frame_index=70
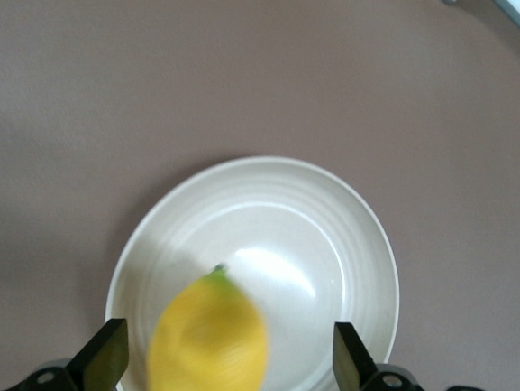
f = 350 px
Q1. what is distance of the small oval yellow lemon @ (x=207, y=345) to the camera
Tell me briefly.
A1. About 19.2 centimeters.

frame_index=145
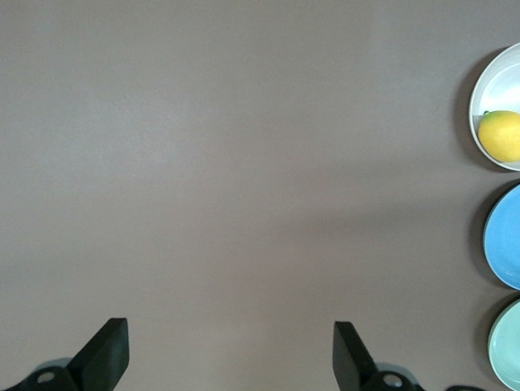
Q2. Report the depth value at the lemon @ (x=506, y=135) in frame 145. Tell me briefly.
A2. Roughly 54.1 centimeters.

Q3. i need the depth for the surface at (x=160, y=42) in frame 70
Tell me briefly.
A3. Roughly 22.4 centimeters.

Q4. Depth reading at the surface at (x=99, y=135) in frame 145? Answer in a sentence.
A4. I'd estimate 55.3 centimeters.

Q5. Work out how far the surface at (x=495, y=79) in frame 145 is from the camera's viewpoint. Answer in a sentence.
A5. The depth is 56.2 centimeters.

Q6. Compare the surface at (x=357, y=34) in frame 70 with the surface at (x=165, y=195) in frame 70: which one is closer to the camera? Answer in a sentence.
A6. The nearer one is the surface at (x=165, y=195) in frame 70.

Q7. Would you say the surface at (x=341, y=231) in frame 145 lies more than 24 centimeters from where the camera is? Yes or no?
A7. Yes

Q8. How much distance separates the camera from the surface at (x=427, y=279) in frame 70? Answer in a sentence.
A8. I'd say 29.4 centimeters.

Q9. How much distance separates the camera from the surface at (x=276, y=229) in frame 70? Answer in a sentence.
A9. The depth is 24.5 centimeters.

